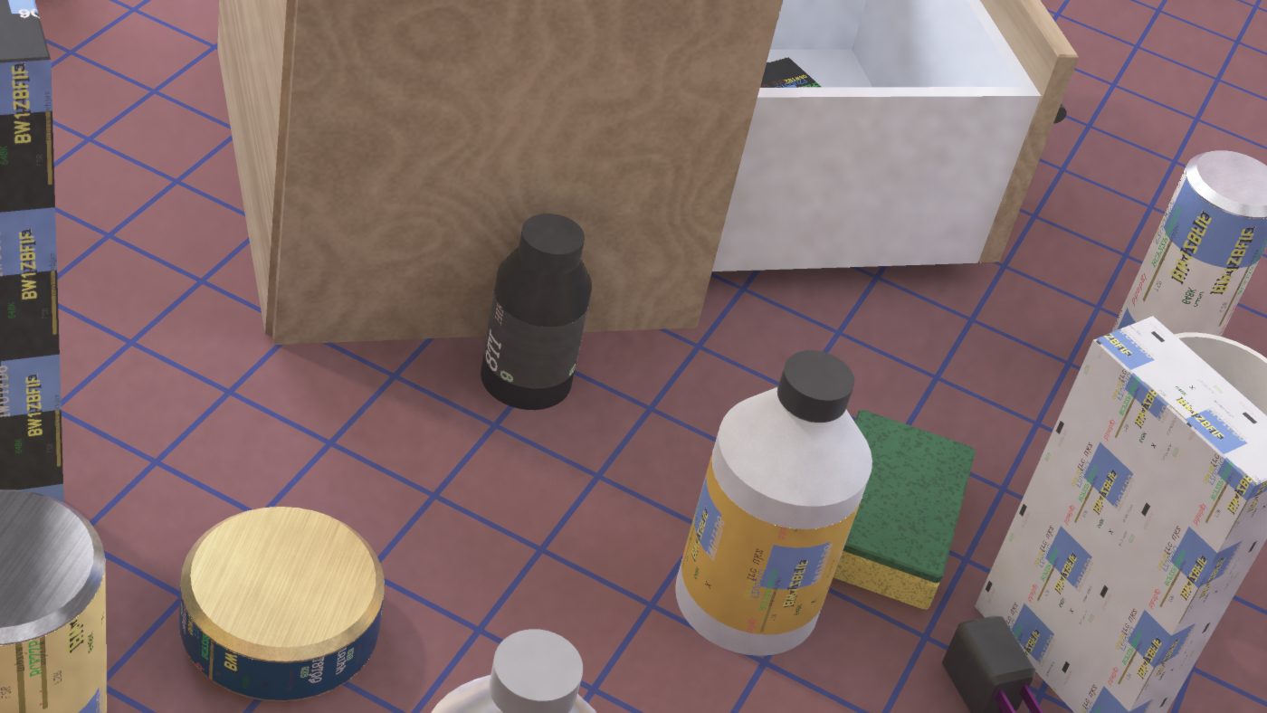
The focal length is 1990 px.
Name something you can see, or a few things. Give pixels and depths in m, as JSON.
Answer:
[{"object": "sponge", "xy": [905, 511], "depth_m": 0.941}, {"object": "bottle", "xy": [776, 510], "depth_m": 0.832}]

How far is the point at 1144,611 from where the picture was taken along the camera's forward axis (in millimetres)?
845

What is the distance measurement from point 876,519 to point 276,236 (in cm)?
31.5

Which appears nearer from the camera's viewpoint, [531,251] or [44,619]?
[44,619]

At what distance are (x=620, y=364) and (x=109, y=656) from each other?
0.31 meters

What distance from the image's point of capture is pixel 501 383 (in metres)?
0.98

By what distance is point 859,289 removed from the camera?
3.608 feet

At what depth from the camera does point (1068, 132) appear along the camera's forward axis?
1251 millimetres

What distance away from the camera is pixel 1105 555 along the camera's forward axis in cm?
85.4

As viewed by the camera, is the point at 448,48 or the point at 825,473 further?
the point at 448,48

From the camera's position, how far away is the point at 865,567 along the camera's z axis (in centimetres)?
92.4

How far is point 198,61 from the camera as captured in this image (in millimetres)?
1149

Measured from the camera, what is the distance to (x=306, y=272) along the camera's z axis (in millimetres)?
960

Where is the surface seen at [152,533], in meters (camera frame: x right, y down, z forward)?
(-0.214, 0.079, 0.886)

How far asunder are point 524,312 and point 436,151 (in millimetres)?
86

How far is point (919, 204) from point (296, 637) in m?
0.43

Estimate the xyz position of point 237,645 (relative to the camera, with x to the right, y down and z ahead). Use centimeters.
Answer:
(-16.1, 11.8, 80.8)

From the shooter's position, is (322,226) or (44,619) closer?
(44,619)
